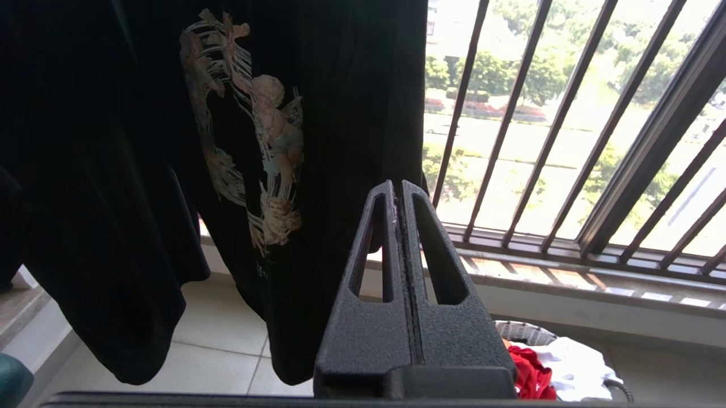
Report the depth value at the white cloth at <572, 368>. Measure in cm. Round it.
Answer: Approximately 85cm.
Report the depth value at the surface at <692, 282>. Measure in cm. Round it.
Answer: Approximately 115cm.
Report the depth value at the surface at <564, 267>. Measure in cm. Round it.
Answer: Approximately 119cm.
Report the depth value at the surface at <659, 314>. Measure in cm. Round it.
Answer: Approximately 116cm.
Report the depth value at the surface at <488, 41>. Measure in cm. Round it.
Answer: Approximately 82cm.
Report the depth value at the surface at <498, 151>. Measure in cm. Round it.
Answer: Approximately 98cm.
